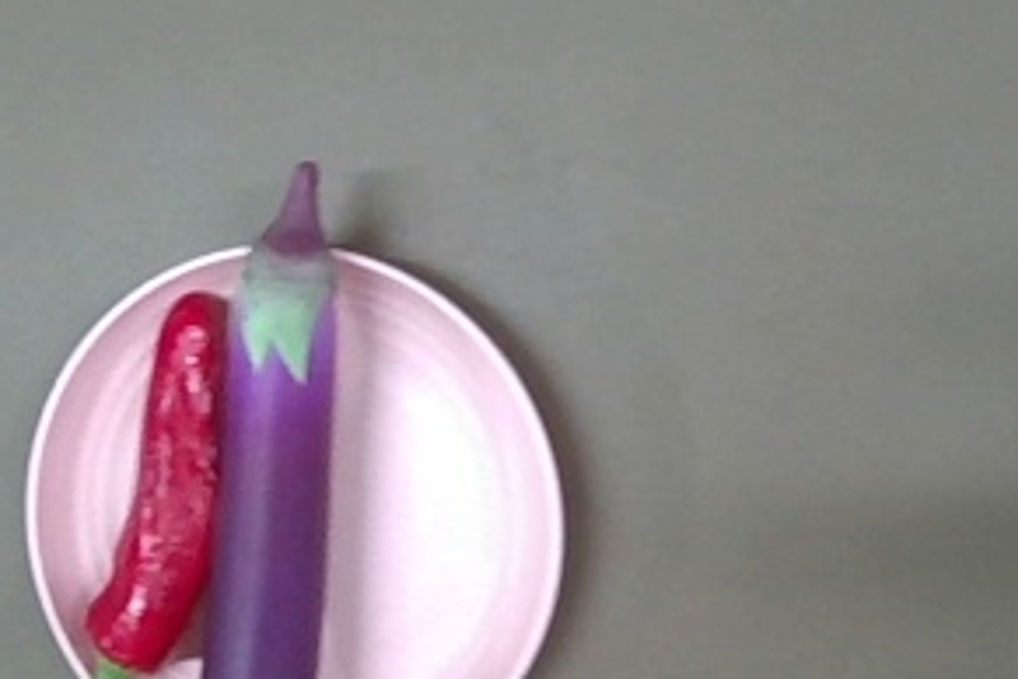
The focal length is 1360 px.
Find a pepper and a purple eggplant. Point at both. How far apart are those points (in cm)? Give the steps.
Pepper: pixel (141, 614), depth ≈ 47.3 cm
Purple eggplant: pixel (274, 526), depth ≈ 44.9 cm
Offset across the image ≈ 6.1 cm
Depth offset = 47.3 − 44.9 = 2.4 cm
Distance = √(offset across the image² + depth offset²) = √(6.1² + 2.4²) = 6.6 cm
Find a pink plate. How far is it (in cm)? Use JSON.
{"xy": [442, 467], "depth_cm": 48.9}
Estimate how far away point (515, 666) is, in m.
0.468
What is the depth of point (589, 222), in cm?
48.1
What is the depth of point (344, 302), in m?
0.490
